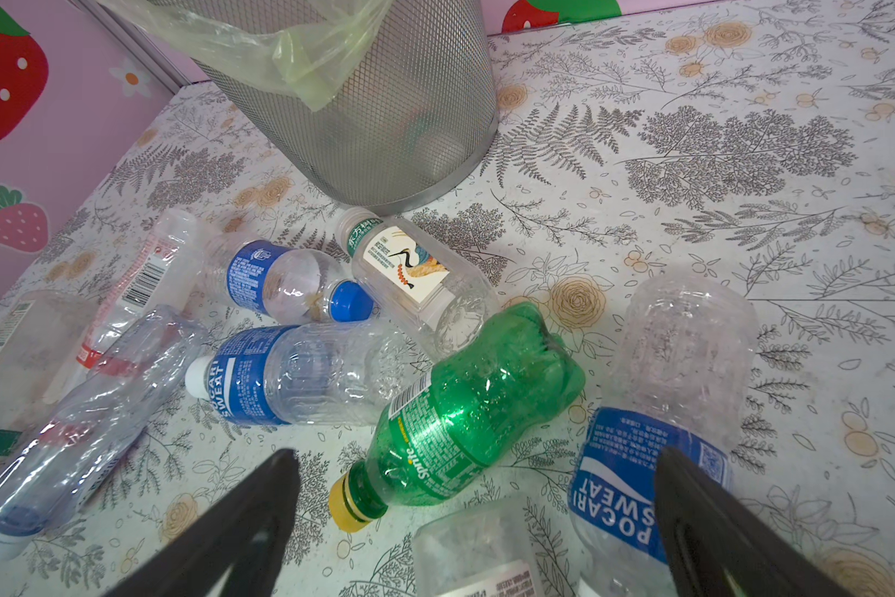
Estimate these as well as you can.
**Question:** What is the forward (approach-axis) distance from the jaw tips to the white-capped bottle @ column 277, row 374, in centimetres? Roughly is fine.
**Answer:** 11 cm

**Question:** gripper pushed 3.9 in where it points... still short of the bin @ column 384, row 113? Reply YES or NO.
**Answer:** YES

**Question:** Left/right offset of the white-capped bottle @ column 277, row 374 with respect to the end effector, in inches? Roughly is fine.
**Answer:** left by 5 in

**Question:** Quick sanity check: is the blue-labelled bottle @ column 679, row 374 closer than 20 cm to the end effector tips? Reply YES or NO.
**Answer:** YES

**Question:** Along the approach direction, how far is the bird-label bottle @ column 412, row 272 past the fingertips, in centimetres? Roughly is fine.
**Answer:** 14 cm

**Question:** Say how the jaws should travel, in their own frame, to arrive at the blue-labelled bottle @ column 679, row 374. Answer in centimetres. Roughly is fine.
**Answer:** right by 10 cm, then down by 3 cm, then forward by 7 cm

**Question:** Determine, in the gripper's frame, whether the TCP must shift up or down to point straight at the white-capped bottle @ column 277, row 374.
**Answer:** down

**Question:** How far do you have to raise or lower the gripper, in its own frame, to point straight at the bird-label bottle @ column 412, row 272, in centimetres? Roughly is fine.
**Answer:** down by 2 cm

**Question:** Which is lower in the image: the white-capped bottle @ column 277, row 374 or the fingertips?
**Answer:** the fingertips

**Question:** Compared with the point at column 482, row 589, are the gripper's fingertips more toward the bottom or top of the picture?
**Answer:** top

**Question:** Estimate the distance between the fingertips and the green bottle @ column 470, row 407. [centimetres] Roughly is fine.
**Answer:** 9 cm

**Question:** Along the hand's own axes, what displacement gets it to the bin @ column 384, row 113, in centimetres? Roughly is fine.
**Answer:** left by 7 cm, then up by 6 cm, then forward by 23 cm

